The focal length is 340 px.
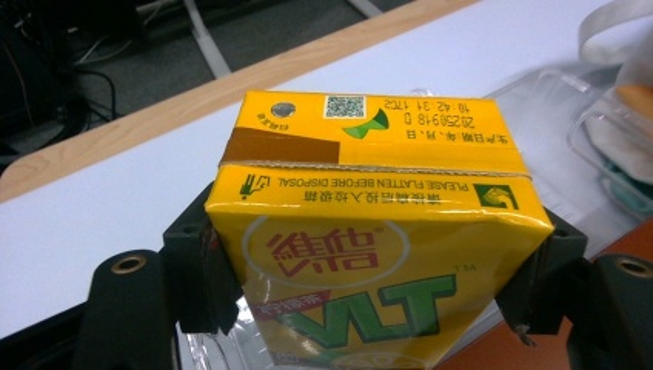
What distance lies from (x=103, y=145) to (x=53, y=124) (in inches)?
49.43

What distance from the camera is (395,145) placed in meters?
0.079

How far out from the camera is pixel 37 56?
3.556ft

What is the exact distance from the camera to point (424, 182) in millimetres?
72

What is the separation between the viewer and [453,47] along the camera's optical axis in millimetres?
365

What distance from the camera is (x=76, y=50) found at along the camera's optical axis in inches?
62.34

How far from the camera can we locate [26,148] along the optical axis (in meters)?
1.192

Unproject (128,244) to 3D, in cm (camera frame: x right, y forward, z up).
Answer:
(-15.2, 25.5, -4.5)

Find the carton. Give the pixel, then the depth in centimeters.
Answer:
(368, 185), 7.1 centimeters

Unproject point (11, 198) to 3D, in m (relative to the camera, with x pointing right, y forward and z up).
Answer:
(-0.296, 0.312, -0.012)

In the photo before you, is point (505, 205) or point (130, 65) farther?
point (130, 65)

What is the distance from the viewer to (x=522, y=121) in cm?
29.6

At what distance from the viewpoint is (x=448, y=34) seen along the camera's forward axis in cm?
38.0

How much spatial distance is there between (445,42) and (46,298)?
431 mm

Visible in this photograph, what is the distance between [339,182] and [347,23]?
1641 millimetres

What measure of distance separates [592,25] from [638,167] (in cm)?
11.4

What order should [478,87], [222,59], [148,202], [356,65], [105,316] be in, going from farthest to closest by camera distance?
[222,59], [356,65], [478,87], [148,202], [105,316]

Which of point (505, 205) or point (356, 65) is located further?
point (356, 65)
